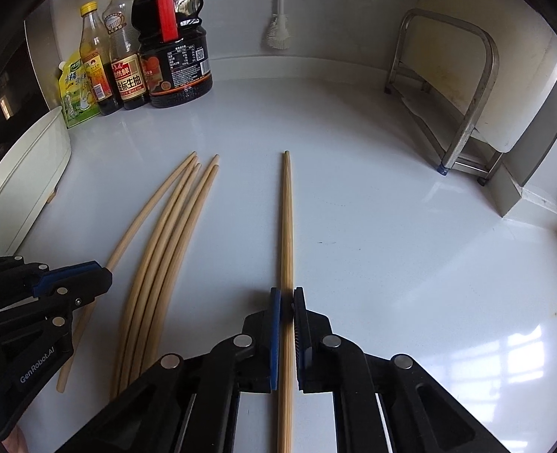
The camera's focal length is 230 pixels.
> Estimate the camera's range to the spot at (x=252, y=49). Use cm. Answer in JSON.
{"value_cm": 29.2}
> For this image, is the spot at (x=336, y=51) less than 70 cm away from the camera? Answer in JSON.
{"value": true}
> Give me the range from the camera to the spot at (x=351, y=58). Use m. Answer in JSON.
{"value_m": 0.287}
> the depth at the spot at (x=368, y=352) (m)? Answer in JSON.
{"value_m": 0.107}
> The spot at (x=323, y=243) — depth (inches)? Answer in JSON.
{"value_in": 5.8}
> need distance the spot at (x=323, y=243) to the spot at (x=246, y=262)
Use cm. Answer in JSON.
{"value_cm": 5.0}
